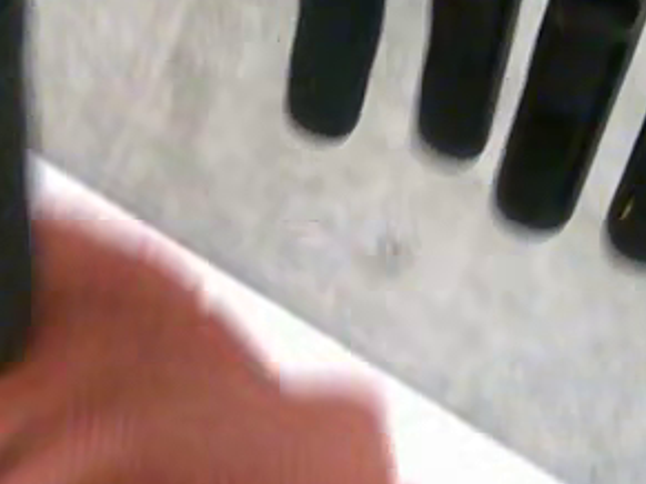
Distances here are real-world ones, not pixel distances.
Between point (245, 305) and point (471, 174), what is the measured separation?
0.561ft

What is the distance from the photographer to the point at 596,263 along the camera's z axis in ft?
1.786

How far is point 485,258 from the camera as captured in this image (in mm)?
565

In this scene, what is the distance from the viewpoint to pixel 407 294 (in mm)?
583

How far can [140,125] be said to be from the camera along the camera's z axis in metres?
0.630

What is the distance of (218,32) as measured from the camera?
605 mm

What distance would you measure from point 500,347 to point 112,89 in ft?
1.067

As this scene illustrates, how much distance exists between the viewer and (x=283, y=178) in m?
0.602

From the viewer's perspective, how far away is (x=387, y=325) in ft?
1.932

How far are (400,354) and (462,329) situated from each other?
0.150ft

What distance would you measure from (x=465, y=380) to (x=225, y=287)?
6.80 inches

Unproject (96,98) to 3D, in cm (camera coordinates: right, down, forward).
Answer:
(-16.1, -10.1, 63.9)

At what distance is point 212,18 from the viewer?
0.605 m

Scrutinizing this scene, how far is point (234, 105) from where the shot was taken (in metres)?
0.606

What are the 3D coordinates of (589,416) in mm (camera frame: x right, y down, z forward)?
(172, 113, 554)

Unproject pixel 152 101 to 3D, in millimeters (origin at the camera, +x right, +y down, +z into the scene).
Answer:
(-119, -97, 625)

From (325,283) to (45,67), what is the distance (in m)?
0.258

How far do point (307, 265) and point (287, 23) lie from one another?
0.527 feet
